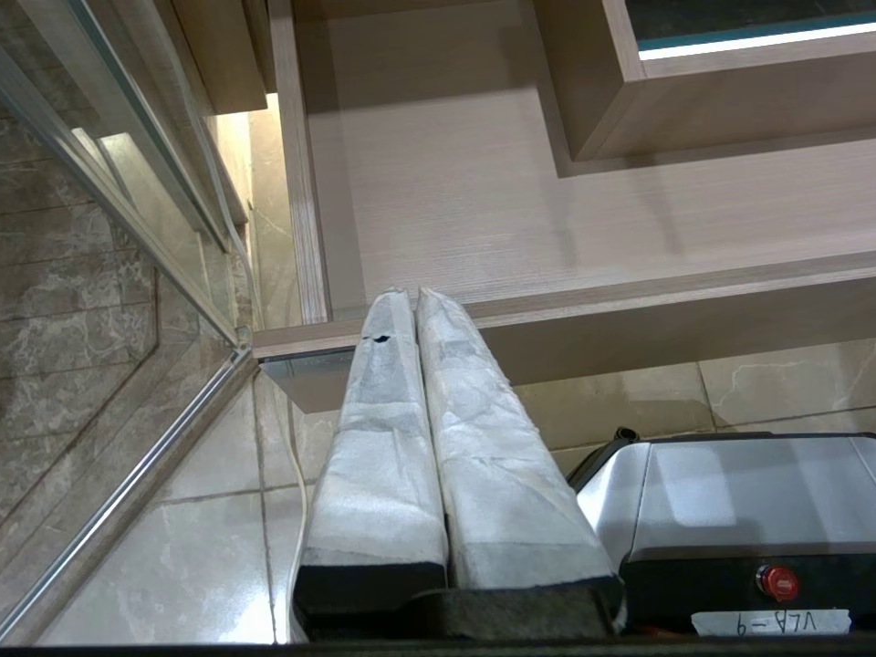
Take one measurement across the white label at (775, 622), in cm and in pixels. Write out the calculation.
Actual span ≈ 12.9 cm
Opposite edges: (694, 624), (850, 621)
Apparent span = sqrt((850 - 694)^2 + (624 - 621)^2) = 156 px
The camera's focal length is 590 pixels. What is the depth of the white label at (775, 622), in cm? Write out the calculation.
Depth = focal length * actual span / apparent span = 590 * 12.9 / 156 = 48.8 cm
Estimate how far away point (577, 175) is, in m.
0.562
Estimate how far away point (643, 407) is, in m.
0.766
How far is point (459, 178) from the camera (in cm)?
56.3
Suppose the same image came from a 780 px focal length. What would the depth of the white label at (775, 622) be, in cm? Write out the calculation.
Depth = focal length * actual span / apparent span = 780 * 12.9 / 156 = 64.5 cm
